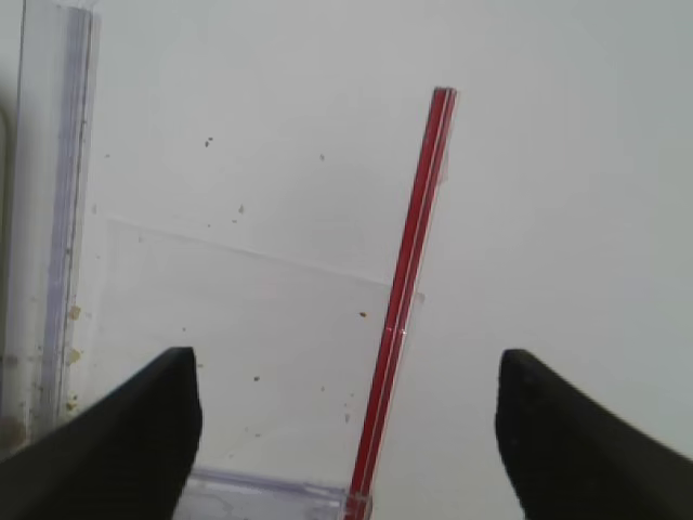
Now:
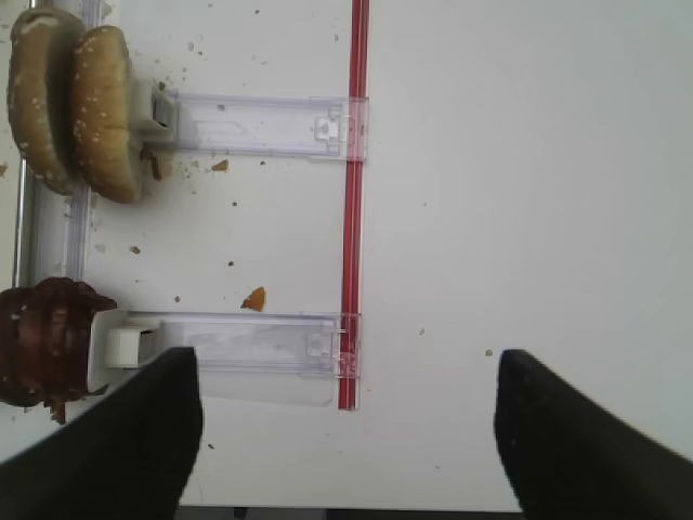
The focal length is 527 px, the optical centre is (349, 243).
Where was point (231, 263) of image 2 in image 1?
out of view
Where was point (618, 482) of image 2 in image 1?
on the gripper
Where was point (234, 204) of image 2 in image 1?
out of view
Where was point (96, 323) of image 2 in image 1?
out of view
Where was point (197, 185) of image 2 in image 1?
out of view
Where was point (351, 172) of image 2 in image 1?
out of view
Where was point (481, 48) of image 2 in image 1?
hidden
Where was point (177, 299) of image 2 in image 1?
out of view
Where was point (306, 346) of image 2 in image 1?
out of view
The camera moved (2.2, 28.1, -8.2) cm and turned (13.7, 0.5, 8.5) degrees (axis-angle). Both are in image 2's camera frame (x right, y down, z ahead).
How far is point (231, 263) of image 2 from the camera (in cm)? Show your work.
Match in image 1: out of view, so can't triangulate
Depth by eye ~ 32.0 cm
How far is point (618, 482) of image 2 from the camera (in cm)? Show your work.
Match in image 1: it moves with the camera, so can't triangulate
Depth by eye ~ 7.0 cm
